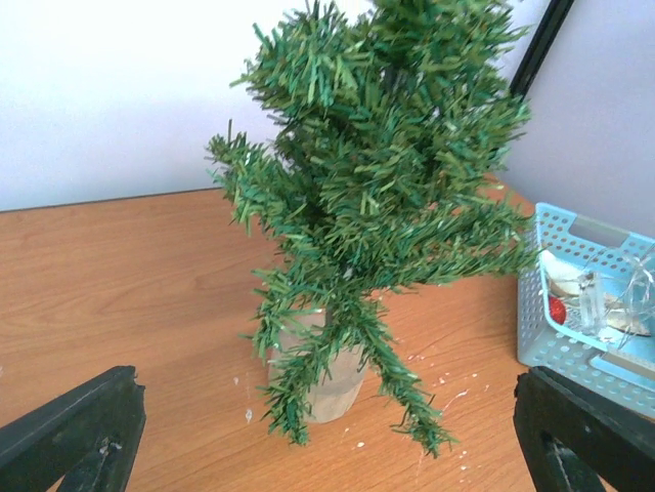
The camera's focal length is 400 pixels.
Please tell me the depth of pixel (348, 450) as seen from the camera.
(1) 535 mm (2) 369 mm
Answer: (2) 369 mm
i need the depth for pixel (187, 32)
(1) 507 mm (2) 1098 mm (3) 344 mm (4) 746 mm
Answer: (1) 507 mm
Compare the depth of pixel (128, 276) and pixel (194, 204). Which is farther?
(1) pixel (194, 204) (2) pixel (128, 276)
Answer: (1) pixel (194, 204)
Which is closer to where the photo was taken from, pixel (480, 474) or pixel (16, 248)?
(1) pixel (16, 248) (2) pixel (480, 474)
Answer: (2) pixel (480, 474)
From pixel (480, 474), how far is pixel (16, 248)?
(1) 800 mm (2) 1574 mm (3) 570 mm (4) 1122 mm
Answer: (3) 570 mm
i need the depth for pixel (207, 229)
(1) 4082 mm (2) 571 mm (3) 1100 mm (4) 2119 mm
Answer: (2) 571 mm
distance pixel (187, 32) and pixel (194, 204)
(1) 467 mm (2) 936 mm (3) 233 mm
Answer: (3) 233 mm
